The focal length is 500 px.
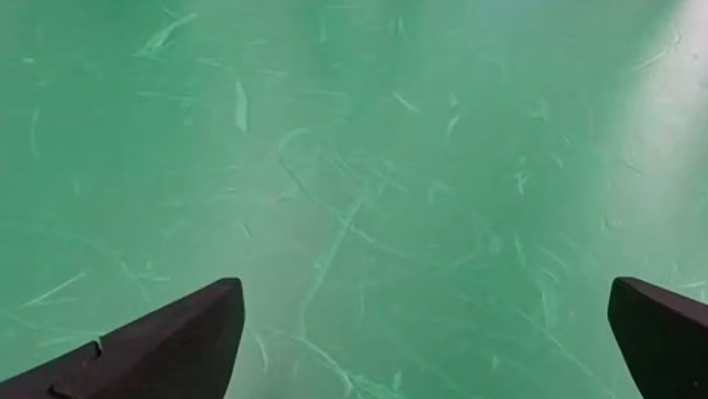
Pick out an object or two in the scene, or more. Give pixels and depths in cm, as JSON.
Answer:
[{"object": "green mat", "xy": [377, 132], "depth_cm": 22.6}]

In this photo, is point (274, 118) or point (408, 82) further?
point (408, 82)

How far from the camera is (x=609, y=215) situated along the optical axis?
21.4cm

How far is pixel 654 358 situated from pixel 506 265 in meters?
0.101

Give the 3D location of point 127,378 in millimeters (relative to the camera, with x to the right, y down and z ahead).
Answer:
(-30, 23, 66)

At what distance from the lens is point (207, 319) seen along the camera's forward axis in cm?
8.8

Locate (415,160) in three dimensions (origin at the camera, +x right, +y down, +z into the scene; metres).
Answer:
(0.027, -0.017, 0.219)

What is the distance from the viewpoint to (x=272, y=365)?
15.1 cm

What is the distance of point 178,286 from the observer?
0.539ft

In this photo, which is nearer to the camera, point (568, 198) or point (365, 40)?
point (568, 198)

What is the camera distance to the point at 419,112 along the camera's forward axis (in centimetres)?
24.0

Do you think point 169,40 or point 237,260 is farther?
point 169,40

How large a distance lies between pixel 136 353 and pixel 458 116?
19.9 centimetres

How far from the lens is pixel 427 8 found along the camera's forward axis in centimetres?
30.3

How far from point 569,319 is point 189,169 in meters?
0.154

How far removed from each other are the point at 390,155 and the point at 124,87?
11.9 cm

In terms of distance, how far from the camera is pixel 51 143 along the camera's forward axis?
196mm

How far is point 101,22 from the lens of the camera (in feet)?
0.819
